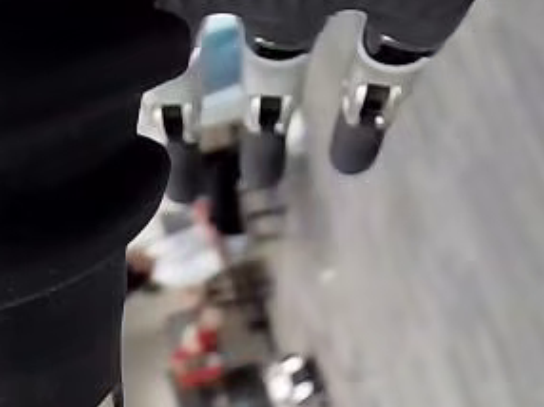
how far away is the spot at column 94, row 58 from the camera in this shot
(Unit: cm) 5.1cm
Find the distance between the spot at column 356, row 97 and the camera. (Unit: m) 0.187m
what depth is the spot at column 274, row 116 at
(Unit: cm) 15.7cm
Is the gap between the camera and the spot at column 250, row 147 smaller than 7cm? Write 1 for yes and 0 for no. 0
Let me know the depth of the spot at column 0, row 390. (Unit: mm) 65mm
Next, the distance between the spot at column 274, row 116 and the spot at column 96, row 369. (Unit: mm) 96mm
